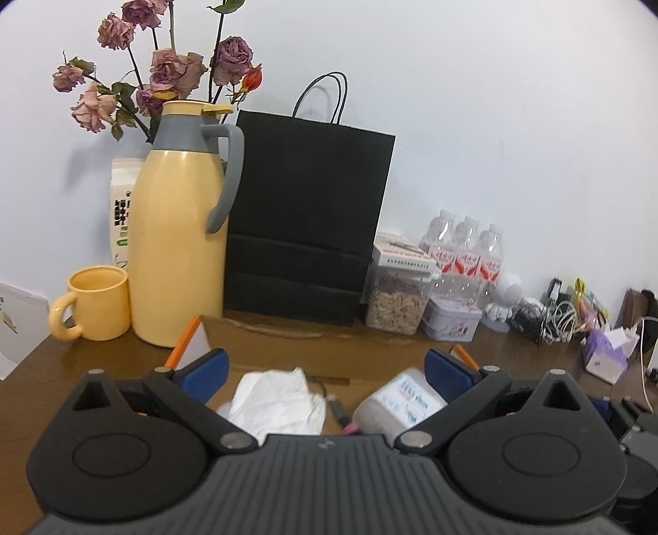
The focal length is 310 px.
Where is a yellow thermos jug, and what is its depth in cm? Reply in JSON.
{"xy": [179, 255], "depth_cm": 33.1}
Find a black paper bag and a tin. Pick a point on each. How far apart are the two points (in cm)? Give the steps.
Black paper bag: at (309, 218), depth ~ 47.6 cm
Tin: at (452, 323), depth ~ 52.7 cm
Offset in the image plane ~ 31.4 cm
Depth offset = 52.7 - 47.6 = 5.1 cm
Straight-line distance = sqrt(offset in the image plane**2 + depth offset**2) = sqrt(31.4**2 + 5.1**2) = 31.8 cm
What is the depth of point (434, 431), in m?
0.062
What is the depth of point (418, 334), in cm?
54.2
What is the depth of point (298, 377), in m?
0.258
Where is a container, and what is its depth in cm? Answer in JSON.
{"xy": [401, 405], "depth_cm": 25.6}
